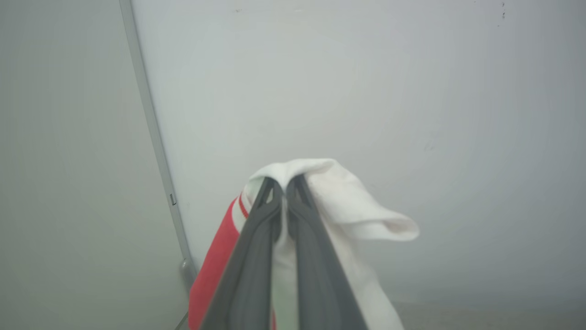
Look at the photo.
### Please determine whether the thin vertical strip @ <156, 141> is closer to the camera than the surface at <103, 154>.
No

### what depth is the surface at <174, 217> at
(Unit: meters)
I'd say 0.655 meters.

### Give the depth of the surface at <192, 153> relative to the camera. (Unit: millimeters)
That's 632 millimeters.

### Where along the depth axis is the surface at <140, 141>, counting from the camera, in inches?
Approximately 21.4 inches.

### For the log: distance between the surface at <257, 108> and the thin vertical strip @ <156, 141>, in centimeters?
They're about 28.8 centimeters apart.

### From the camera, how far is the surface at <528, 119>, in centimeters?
Depth: 40.3 centimeters.

